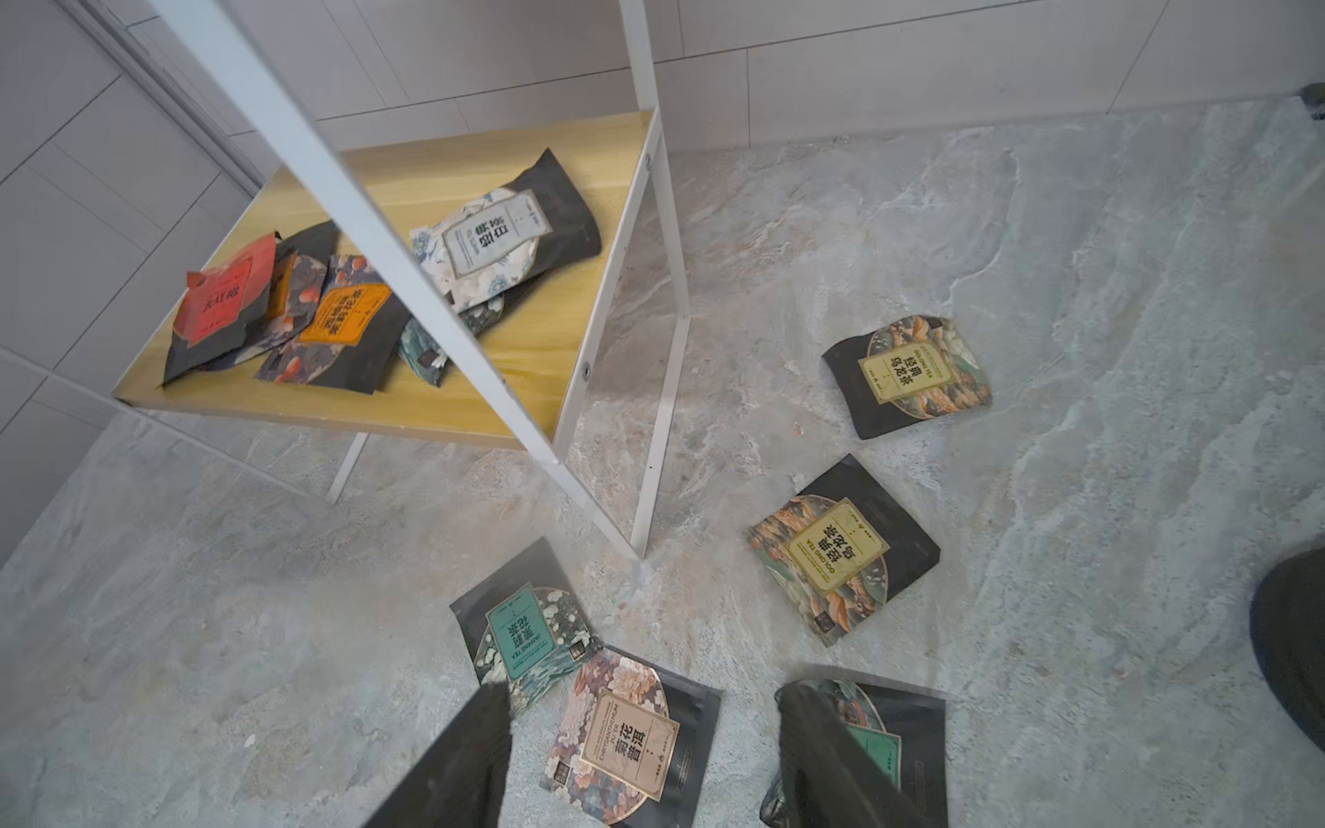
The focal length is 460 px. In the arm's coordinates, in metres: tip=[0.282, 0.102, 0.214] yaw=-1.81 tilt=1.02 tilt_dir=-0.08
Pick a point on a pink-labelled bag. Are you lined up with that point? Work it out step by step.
Pink-labelled bag: pixel (632, 739)
Where the gripper would land if lowered straight down: (733, 726)
Gap right in the picture ≈ -0.059 m
Gap up in the picture ≈ -0.006 m
Picture right, in the arm's axes = (cos(yaw), sin(yaw)) = (cos(-1.81), sin(-1.81)) = (-0.237, -0.972)
Picture up, in the arm's axes = (-sin(yaw), cos(yaw)) = (0.972, -0.237)
Move = gap right * picture right + gap up * picture up = -0.059 * (-0.237, -0.972) + (-0.006) * (0.972, -0.237) = (0.008, 0.059) m
Target = tip + move = (0.282, 0.102) + (0.008, 0.059) = (0.290, 0.161) m
Distance to move = sqrt(0.008^2 + 0.059^2) = 0.060 m
Lined up (within 0.02 m)? 0.060 >= 0.02, so no
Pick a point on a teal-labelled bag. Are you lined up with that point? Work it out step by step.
Teal-labelled bag: pixel (523, 638)
Where the gripper would land if lowered straight down: (733, 726)
Gap right in the picture ≈ -0.135 m
Gap up in the picture ≈ 0.047 m
Picture right, in the arm's axes = (cos(yaw), sin(yaw)) = (cos(-1.81), sin(-1.81)) = (-0.237, -0.972)
Picture up, in the arm's axes = (-sin(yaw), cos(yaw)) = (0.972, -0.237)
Move = gap right * picture right + gap up * picture up = -0.135 * (-0.237, -0.972) + 0.047 * (0.972, -0.237) = (0.078, 0.120) m
Target = tip + move = (0.282, 0.102) + (0.078, 0.120) = (0.360, 0.222) m
Distance to move = sqrt(0.078^2 + 0.120^2) = 0.143 m
Lined up (within 0.02 m)? 0.143 >= 0.02, so no
